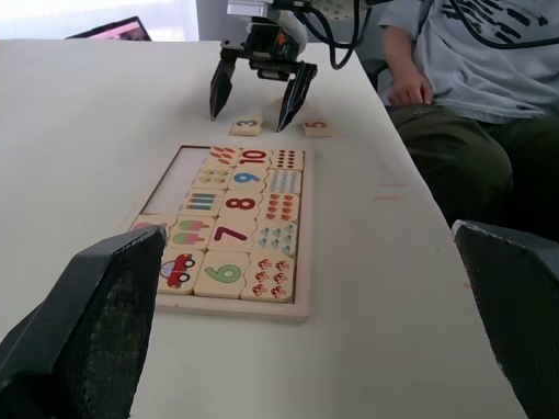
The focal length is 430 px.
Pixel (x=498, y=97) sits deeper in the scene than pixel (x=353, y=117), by 47 cm.
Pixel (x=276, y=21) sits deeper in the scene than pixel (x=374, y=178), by 6 cm.
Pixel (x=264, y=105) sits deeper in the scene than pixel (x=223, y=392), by 29 cm.
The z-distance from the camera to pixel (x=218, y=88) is 45 cm.
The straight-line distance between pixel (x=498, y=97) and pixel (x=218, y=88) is 74 cm.
